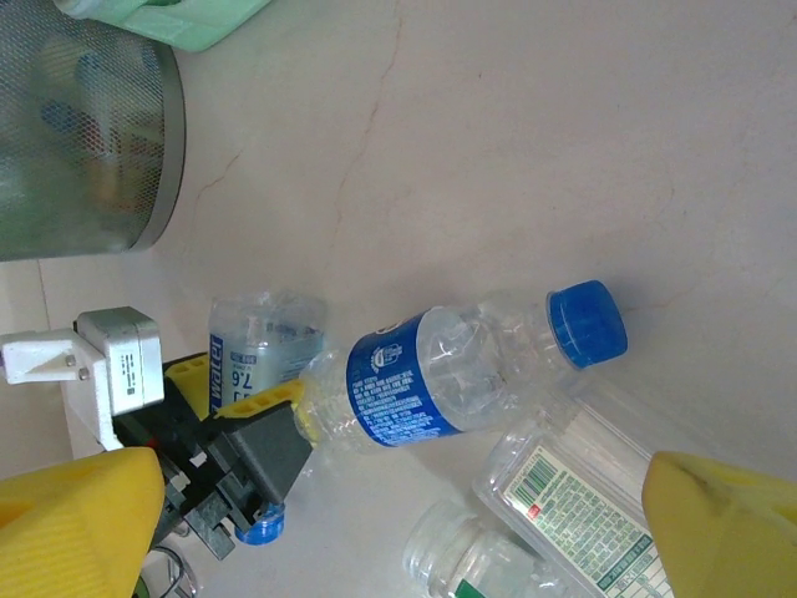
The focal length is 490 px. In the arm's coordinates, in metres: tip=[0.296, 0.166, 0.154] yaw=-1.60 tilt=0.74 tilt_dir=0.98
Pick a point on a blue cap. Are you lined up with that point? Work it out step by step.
Blue cap: pixel (585, 318)
Spot straight below the gripper: (583, 369)
Offset right in the image: about 0.000 m
Offset up in the image: about 0.019 m
Image right, in the arm's axes = (cos(yaw), sin(yaw)) = (cos(-1.60), sin(-1.60)) = (-0.029, -1.000)
Image up, in the arm's axes = (-sin(yaw), cos(yaw)) = (1.000, -0.029)
Move = offset right * image right + offset up * image up = 0.000 * (-0.029, -1.000) + 0.019 * (1.000, -0.029) = (0.019, -0.001) m
New position = tip + move = (0.296, 0.166) + (0.019, -0.001) = (0.315, 0.165) m
Length of the move = sqrt(0.019^2 + (-0.001)^2) = 0.019 m
Lined up (within 0.02 m)? 0.019 < 0.02, so yes
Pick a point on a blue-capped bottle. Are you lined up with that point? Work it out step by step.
Blue-capped bottle: pixel (452, 370)
Spot straight below the gripper: (583, 369)
Offset right in the image: about -0.044 m
Offset up in the image: about -0.004 m
Image right, in the arm's axes = (cos(yaw), sin(yaw)) = (cos(-1.60), sin(-1.60)) = (-0.029, -1.000)
Image up, in the arm's axes = (-sin(yaw), cos(yaw)) = (1.000, -0.029)
Move = offset right * image right + offset up * image up = -0.044 * (-0.029, -1.000) + (-0.004) * (1.000, -0.029) = (-0.003, 0.044) m
New position = tip + move = (0.296, 0.166) + (-0.003, 0.044) = (0.293, 0.210) m
Length of the move = sqrt((-0.003)^2 + 0.044^2) = 0.044 m
Lined up (within 0.02 m)? 0.044 >= 0.02, so no
